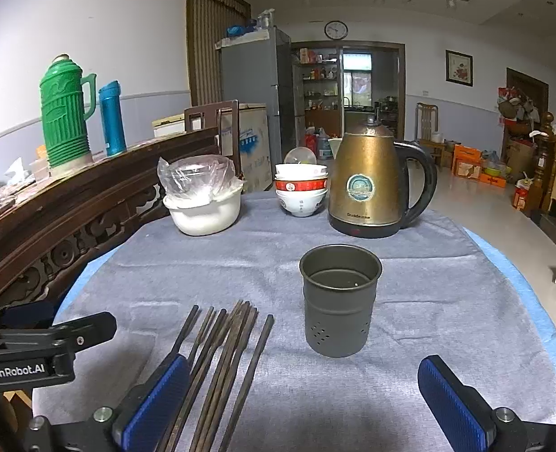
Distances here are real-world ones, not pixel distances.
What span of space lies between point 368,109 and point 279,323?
4951mm

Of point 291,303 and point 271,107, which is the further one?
point 271,107

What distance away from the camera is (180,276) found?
44.8 centimetres

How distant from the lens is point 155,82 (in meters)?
1.879

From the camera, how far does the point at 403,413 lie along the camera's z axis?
197 millimetres

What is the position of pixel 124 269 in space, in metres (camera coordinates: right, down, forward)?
(-0.308, 0.074, 0.488)

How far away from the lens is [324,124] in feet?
14.421

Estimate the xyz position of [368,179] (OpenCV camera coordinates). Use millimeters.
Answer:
(161, -88, 479)

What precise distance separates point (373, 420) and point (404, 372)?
0.221 ft

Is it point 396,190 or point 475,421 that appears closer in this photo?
point 475,421

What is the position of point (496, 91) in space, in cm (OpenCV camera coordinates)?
(351.5, -250.9, 315.8)

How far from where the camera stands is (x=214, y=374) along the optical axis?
0.260m

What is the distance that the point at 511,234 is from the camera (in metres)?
1.758

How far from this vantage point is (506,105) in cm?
313.0

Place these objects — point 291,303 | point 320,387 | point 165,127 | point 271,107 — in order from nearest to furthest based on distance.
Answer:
point 320,387, point 291,303, point 165,127, point 271,107

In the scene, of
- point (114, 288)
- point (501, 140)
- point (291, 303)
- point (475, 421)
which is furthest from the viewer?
point (501, 140)

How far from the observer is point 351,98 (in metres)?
4.447

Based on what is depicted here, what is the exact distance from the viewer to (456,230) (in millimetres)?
531

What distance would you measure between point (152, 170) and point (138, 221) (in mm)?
149

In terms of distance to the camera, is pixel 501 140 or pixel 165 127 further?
pixel 501 140

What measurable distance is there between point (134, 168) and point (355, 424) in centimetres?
72.9

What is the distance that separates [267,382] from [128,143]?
1976mm

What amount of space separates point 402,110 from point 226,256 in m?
4.520
